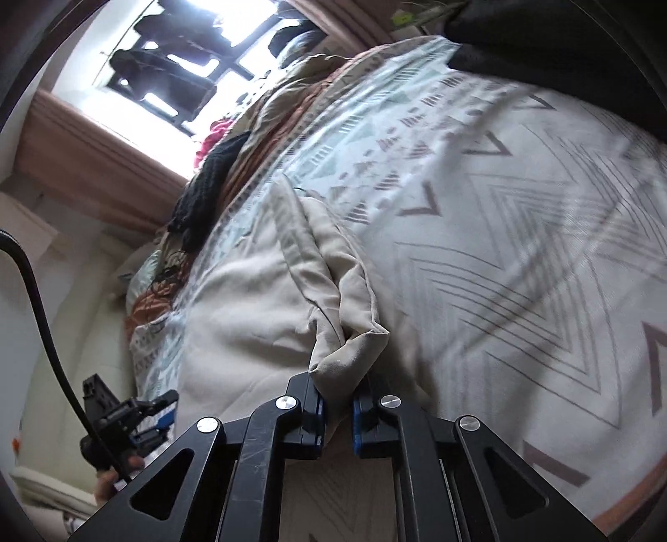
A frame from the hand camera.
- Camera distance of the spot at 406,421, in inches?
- about 2.7 inches
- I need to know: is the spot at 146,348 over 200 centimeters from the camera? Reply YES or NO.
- NO
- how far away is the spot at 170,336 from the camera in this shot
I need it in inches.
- about 27.0 inches
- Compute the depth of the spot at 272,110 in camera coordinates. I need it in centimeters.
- about 77.9 centimeters
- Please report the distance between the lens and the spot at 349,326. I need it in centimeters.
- about 12.0 centimeters
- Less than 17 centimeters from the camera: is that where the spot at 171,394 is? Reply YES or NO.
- NO
